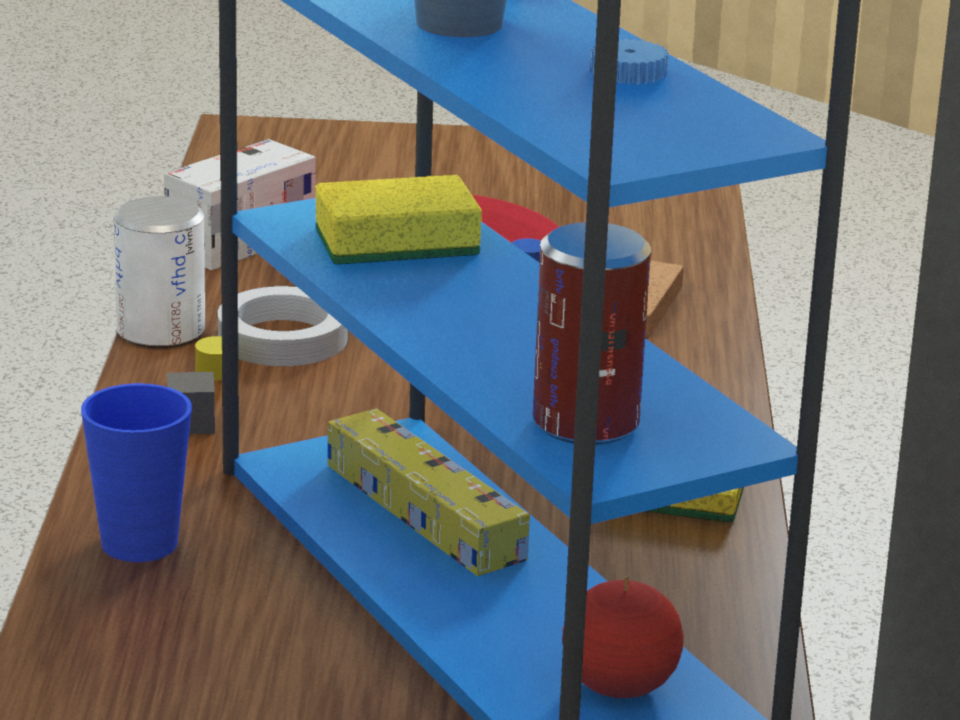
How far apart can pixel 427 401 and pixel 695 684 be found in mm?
473

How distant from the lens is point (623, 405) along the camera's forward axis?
5.270ft

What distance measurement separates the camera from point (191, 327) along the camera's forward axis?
221.8 cm

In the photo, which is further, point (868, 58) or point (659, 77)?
point (868, 58)

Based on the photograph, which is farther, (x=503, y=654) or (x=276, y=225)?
(x=276, y=225)

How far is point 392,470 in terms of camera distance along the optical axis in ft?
6.32

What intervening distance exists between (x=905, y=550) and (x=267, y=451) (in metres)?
0.99

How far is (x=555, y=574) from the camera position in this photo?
6.134ft

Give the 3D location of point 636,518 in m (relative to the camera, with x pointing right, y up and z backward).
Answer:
(0.116, -0.117, -1.976)

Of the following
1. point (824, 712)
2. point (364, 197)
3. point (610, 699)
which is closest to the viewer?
point (610, 699)

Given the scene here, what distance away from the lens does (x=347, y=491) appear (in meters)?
1.97

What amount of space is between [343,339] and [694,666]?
0.57m

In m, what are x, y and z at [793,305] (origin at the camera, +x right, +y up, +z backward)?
(0.531, 0.092, -4.512)

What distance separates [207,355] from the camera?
7.075 ft

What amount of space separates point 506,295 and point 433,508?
17.6cm

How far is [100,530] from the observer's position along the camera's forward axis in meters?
1.90

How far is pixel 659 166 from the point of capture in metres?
1.49
